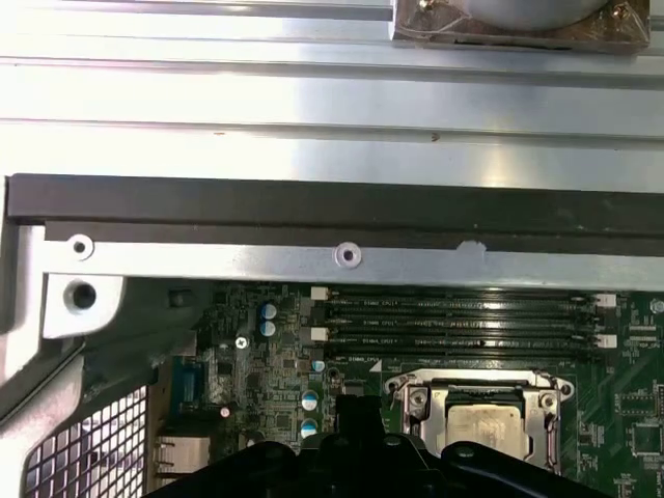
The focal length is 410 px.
### How far is the surface at (307, 82) from the surface at (530, 355)? Tell me briefly.
It comes to 8.2 inches.

### Checking: how far is the surface at (561, 218) from my camera right now? Tell me briefly.
It's 3.0 inches away.

### Guess how far the surface at (97, 35) is from the lens. Tell me briefly.
Depth: 10.1 inches.

### I need the depth offset of the surface at (530, 355) relative to the surface at (131, 204), please. Tell me briefly.
It's 5.7 inches farther away.

### Roughly how much farther back than the surface at (454, 241) is the surface at (458, 358)? Tell me briefly.
Close to 5.7 inches.

### Distance from camera to the surface at (307, 82): does it exceed 17 inches?
no

### how far the surface at (131, 204) from the surface at (454, 241)
Tell me briefly.
It's about 2.4 inches.

